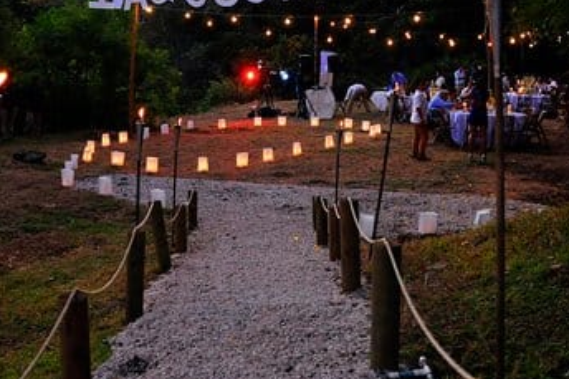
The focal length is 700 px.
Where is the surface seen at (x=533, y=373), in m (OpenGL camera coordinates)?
(1.40, -1.02, -4.15)

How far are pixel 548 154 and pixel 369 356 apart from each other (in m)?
12.9

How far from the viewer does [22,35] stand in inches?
875

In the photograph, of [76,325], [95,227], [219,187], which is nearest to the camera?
[76,325]

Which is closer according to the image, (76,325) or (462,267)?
(76,325)

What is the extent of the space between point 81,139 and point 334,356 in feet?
57.2

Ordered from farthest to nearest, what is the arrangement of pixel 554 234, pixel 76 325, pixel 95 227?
pixel 95 227 → pixel 554 234 → pixel 76 325

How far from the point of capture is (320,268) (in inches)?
307

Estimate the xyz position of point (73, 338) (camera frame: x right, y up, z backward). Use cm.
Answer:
(-128, -90, -427)

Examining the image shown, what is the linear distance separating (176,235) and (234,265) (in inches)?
40.4

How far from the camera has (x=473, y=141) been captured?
51.9 ft

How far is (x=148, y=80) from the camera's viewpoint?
2403 centimetres

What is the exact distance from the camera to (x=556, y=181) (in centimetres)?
1321

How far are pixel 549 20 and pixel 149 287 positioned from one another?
4794 millimetres

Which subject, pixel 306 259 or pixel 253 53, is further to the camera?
pixel 253 53

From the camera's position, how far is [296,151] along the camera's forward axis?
1680 cm

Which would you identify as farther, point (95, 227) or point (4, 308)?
point (95, 227)

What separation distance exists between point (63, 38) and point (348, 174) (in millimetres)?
12565

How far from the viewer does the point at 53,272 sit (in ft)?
26.3

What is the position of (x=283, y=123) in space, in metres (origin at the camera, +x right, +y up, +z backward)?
(-0.04, 2.10, -22.09)

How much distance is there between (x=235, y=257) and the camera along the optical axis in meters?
8.46

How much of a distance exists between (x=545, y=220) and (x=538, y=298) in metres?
2.23

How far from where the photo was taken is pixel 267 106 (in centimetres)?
2448
